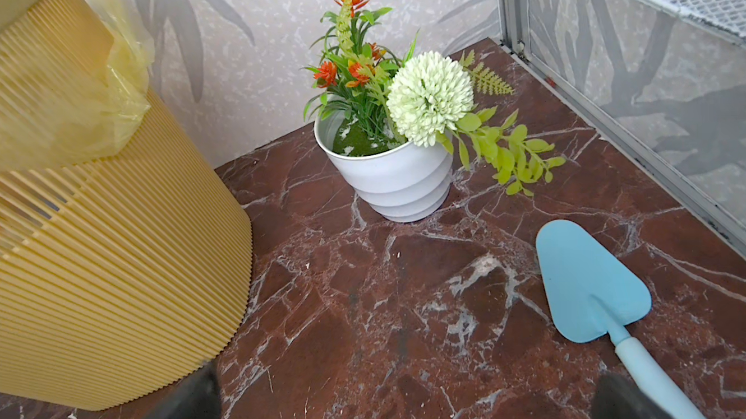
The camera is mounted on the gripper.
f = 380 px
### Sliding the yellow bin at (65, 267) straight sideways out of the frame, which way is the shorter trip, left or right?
Left.

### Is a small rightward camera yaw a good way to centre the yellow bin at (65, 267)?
No.

